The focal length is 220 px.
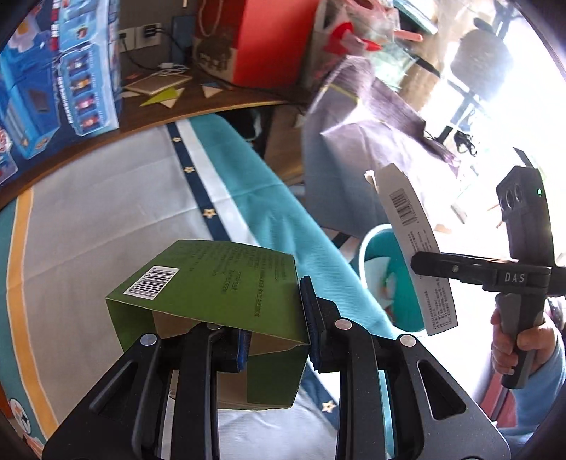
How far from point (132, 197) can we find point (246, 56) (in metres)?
0.398

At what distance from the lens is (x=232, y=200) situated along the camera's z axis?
28.6 centimetres

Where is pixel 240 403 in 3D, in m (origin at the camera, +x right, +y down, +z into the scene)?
(-0.021, 0.099, 0.094)

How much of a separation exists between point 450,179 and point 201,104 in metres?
0.766

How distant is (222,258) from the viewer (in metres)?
0.134

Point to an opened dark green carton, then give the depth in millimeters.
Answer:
(212, 283), 103 millimeters

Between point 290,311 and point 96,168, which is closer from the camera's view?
point 290,311

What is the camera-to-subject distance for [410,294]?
0.439m

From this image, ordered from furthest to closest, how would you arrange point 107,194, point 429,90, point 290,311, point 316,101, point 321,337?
1. point 429,90
2. point 316,101
3. point 107,194
4. point 290,311
5. point 321,337

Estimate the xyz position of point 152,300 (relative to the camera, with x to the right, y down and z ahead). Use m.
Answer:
(-0.054, 0.030, 0.080)

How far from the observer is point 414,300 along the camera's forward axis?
419 millimetres

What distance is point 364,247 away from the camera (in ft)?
1.183

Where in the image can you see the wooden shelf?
(198,103)

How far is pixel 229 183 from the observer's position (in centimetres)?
30.1

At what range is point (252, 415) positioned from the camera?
15.3 centimetres

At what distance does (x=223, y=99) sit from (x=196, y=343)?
482 mm

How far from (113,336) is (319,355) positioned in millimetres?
218

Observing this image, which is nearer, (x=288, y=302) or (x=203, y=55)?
(x=288, y=302)

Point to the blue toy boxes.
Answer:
(60,81)

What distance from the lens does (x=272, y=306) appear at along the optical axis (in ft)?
0.316
